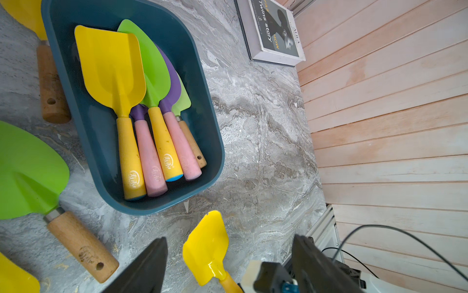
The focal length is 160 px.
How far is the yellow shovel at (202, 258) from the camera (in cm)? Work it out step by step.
True size ≈ 6.5 cm
Edge pixels: (185, 263), (226, 252)
Apparent size = √((226 − 185)² + (263 − 252)²) = 42 px
Depth = focal length × true size / apparent size = 160 × 6.5 / 42 = 24.8 cm
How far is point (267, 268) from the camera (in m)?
0.19
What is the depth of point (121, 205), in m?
0.16
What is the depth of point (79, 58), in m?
0.21
